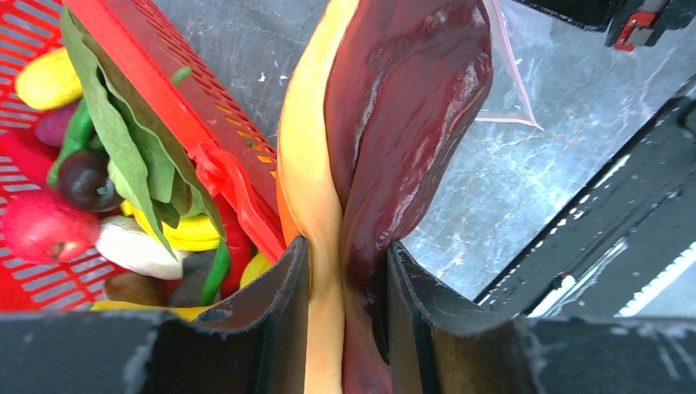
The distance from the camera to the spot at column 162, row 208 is 9.3 inches.
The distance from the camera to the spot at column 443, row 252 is 15.9 inches.
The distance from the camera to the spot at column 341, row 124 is 5.7 inches.
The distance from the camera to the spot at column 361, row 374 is 5.5 inches.
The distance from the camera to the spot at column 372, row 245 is 5.2 inches.
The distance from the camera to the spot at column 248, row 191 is 6.8 inches.
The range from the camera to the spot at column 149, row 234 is 15.3 inches.
